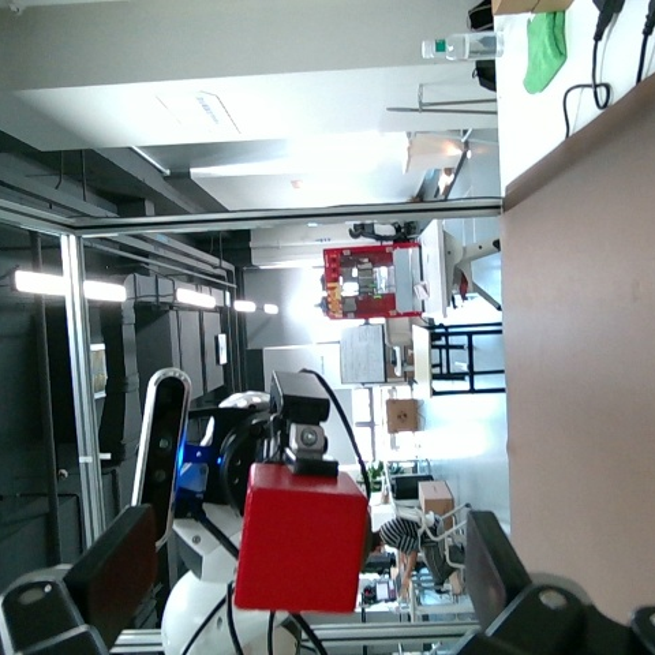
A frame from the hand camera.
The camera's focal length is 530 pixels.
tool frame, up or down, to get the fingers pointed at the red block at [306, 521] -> down
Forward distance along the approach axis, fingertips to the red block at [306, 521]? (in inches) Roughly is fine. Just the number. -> 4
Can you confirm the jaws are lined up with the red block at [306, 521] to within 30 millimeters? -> no
